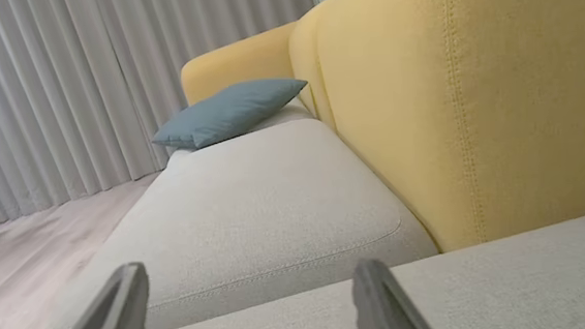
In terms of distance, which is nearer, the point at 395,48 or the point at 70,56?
the point at 395,48

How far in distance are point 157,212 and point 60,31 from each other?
3163 mm

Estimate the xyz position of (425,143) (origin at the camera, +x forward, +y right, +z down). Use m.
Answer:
(0.638, 0.157, -0.023)

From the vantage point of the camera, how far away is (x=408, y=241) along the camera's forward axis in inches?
25.89

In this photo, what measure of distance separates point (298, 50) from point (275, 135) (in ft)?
2.570

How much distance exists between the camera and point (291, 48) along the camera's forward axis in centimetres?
258.6

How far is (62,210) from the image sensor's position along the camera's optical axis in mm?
3537

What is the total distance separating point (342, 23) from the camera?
1073 millimetres

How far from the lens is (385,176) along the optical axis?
89.3 centimetres

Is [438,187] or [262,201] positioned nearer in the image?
[438,187]

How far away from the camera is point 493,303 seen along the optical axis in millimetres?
354

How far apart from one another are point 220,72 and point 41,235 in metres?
1.418

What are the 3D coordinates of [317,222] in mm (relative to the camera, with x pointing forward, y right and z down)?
(692, 34, 79)

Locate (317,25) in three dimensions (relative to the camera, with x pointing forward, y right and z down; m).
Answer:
(1.581, 0.069, -0.401)

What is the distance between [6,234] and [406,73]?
341.4 centimetres

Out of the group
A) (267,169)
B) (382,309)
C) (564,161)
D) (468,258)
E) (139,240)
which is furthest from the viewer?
(267,169)

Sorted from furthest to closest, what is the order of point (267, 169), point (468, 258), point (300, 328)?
point (267, 169), point (468, 258), point (300, 328)

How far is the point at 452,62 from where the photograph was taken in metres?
0.558

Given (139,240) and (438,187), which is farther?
(139,240)

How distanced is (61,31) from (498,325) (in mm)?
3901

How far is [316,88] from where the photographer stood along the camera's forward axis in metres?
1.804

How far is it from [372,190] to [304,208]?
0.371 ft

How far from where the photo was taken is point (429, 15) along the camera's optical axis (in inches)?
22.37
